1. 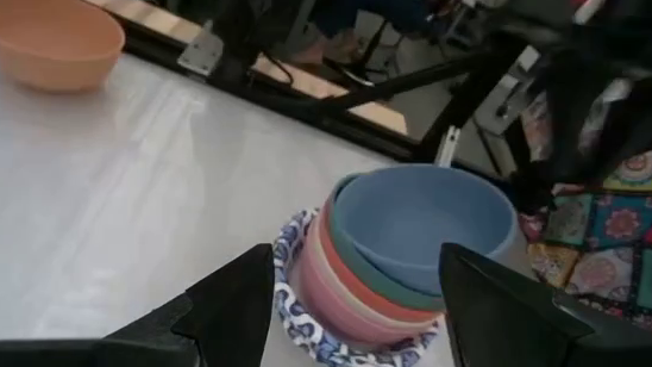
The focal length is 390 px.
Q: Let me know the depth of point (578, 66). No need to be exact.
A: 279 mm
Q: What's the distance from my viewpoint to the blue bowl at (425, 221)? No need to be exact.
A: 396 mm
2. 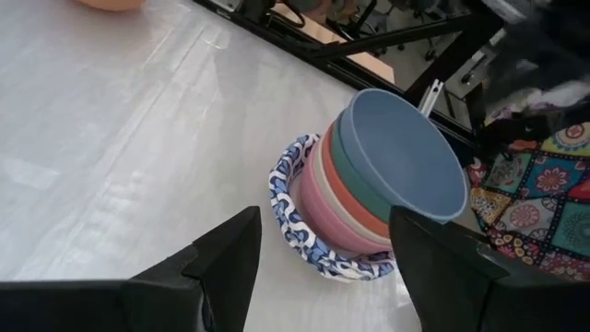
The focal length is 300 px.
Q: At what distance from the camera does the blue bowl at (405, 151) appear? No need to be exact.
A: 368 mm
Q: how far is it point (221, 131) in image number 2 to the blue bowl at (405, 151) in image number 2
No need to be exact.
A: 256 mm
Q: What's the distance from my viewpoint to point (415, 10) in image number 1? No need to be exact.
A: 2249 mm
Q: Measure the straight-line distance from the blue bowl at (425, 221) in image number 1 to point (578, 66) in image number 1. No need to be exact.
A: 188 mm
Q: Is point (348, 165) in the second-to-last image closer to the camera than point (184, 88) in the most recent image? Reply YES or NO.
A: NO
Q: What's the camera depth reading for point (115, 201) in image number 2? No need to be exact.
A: 313 mm
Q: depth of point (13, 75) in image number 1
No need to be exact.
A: 462 mm
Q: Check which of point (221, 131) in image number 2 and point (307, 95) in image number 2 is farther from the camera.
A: Point (307, 95) in image number 2
